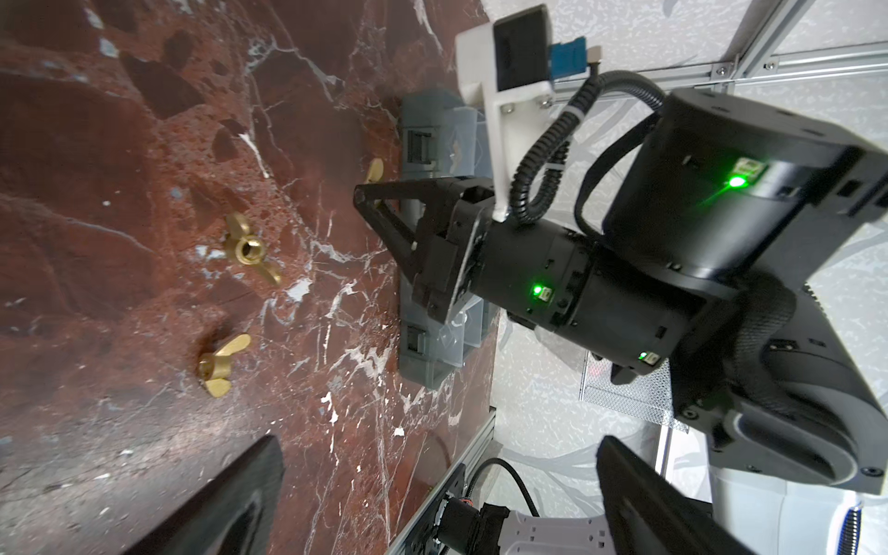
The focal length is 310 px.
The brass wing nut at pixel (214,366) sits six inches from the gripper's fingertips.
